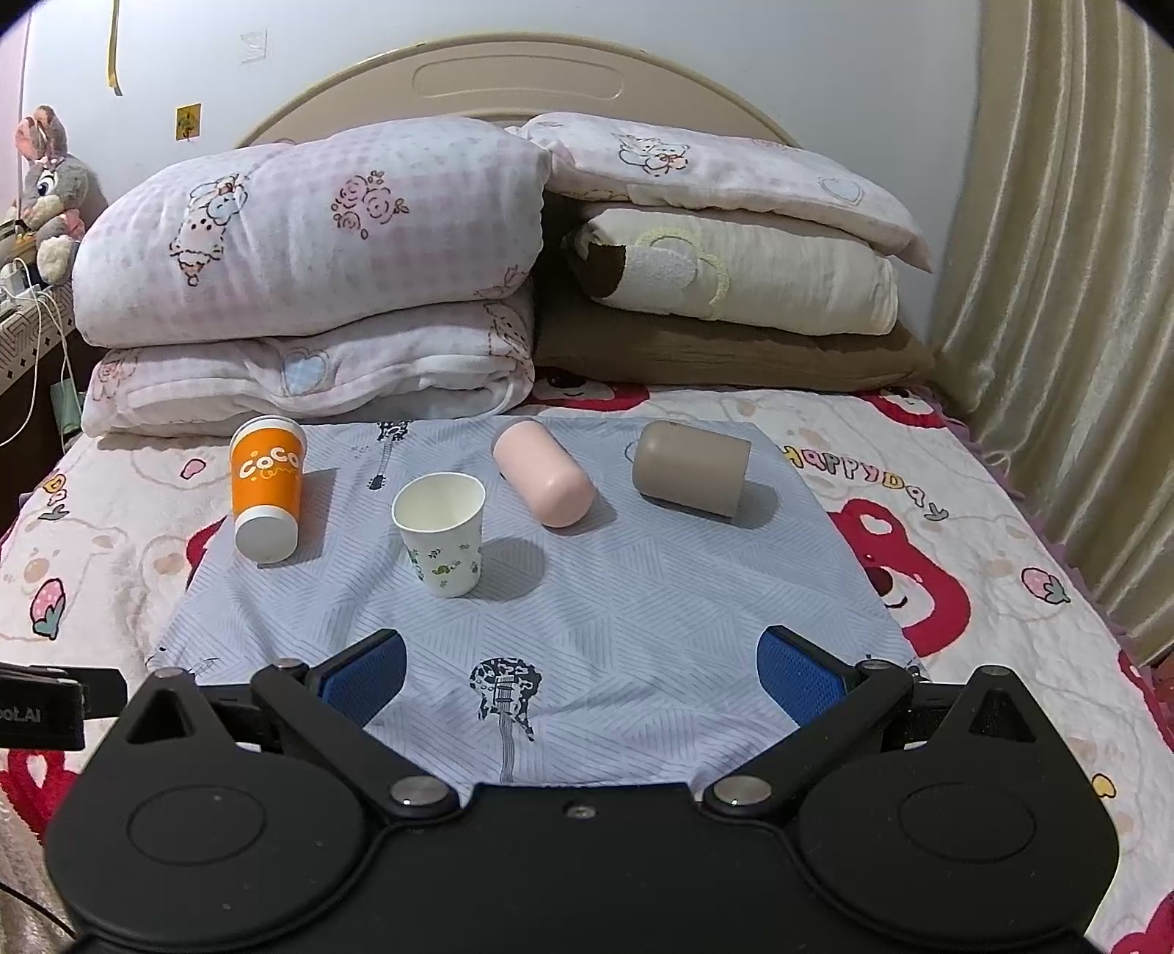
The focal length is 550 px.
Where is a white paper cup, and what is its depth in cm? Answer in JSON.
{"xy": [442, 533], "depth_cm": 37.7}
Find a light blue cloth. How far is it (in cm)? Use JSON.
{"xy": [624, 610], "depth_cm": 43.1}
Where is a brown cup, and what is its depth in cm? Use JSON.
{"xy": [692, 470], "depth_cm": 49.5}
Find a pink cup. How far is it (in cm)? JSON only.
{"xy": [545, 475], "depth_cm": 48.3}
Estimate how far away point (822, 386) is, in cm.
77.6
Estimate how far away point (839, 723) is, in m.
0.07
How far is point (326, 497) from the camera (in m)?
0.52
